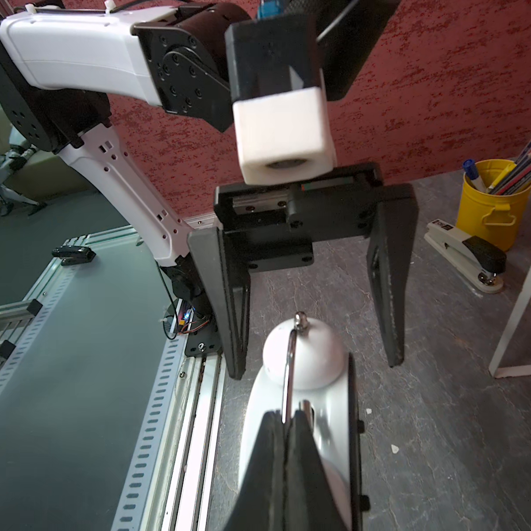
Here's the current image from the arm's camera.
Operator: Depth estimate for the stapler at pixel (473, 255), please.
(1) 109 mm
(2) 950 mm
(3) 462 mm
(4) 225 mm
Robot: (3)
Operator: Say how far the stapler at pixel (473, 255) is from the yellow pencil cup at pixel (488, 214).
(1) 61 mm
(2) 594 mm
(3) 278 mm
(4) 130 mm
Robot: (1)
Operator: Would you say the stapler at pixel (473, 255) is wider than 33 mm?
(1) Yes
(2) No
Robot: (1)
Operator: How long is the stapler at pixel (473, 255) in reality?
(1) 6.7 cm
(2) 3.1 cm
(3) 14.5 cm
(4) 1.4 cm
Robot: (3)
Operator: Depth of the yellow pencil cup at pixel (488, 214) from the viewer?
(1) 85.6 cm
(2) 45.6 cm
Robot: (2)
